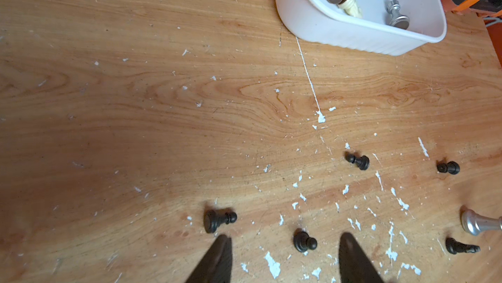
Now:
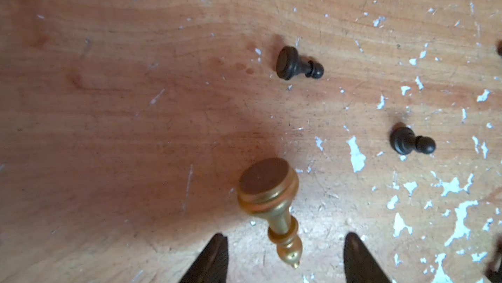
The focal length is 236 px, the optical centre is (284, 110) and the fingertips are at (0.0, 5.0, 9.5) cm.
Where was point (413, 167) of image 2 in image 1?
[314, 257]
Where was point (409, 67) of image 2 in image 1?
[294, 189]
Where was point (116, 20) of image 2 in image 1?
[81, 235]
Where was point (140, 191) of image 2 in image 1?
out of view
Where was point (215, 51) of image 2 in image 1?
[158, 229]
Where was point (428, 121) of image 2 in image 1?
[315, 220]
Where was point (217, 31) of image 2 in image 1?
[158, 215]
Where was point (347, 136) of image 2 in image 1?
[264, 253]
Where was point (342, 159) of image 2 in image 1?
[264, 272]
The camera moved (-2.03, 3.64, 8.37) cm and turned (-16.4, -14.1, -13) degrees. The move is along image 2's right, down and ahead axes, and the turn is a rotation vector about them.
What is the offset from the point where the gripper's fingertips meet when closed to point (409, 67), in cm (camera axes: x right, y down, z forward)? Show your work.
Match in image 1: (294, 189)
Lens distortion: small
Corrected for the turn = (294, 189) rotated by (16.4, 14.1, 13) degrees = (341, 127)
Parallax in x = 341 − 409 = -68 px
Pixels from centre = 341 − 284 = 57 px
Depth = (focal length × move right − pixels from centre × move ahead) ÷ parallax = (236 × (-2.03) − 57 × 8.37) ÷ (-68) = (-479.08 − 477.09) ÷ (-68) = -956.17 ÷ (-68) = 14.1 cm
Right of the camera ≈ 7.5 cm
Down from the camera ≈ -2.4 cm
Offset = (right, down, depth) − fingertips = (7.5, -2.4, 14.1) − (0.0, 5.0, 9.5) = (7.5, -7.4, 4.6) cm
Would the fingertips close on that exact spot? no
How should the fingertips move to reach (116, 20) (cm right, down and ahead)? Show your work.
Match in image 1: (81, 235)
Lens distortion: small, but non-square pixels can throw off triangulation
Depth ≈ 10.5 cm
Right of the camera ≈ -7.5 cm
Down from the camera ≈ -3.7 cm
Offset = (right, down, depth) − fingertips = (-7.5, -3.7, 10.5) − (0.0, 5.0, 9.5) = (-7.5, -8.7, 1.0) cm
Would the fingertips close on that exact spot? no
